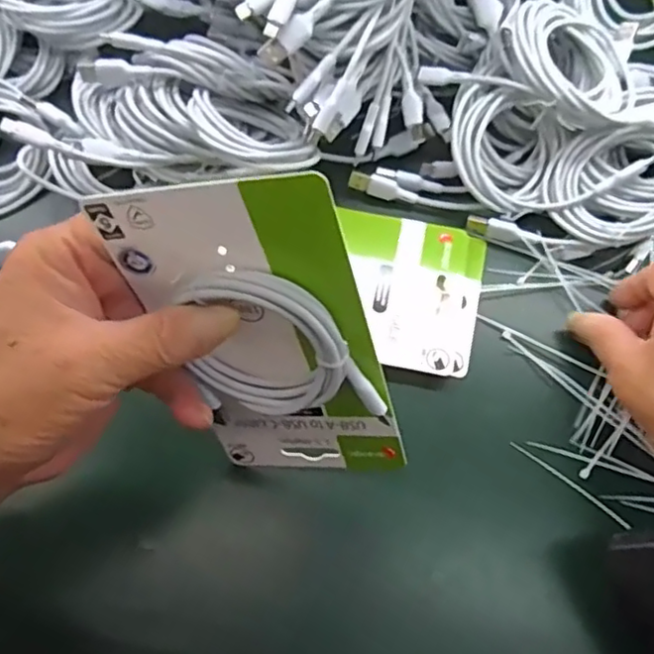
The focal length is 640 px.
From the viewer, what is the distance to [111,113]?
411 mm

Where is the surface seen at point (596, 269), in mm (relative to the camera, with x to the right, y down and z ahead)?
(177, -38, 418)

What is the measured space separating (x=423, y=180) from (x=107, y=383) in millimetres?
270

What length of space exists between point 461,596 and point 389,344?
0.15 meters

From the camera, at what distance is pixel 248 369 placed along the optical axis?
0.29 metres

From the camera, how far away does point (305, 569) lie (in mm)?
372

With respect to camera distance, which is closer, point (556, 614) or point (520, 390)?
point (556, 614)

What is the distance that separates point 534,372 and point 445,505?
0.321 ft

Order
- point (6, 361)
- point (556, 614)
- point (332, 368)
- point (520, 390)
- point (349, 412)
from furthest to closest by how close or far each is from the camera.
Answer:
1. point (520, 390)
2. point (556, 614)
3. point (349, 412)
4. point (332, 368)
5. point (6, 361)

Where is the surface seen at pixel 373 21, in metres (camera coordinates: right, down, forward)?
(0.026, -0.173, 0.359)

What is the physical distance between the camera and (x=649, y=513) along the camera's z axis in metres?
0.35

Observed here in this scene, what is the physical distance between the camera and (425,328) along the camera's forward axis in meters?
0.39

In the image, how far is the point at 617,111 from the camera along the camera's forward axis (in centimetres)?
39.4

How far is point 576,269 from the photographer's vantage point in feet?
1.36

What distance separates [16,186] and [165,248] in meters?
0.23

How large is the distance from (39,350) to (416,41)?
31.7cm

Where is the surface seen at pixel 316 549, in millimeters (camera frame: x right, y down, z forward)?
(-6, 132, 376)

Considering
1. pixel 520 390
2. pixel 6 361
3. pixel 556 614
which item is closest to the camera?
pixel 6 361

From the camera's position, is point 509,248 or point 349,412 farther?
point 509,248

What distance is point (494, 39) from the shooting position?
1.271ft

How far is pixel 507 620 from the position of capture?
357mm

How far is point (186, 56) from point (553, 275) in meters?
0.27

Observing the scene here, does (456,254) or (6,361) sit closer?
(6,361)
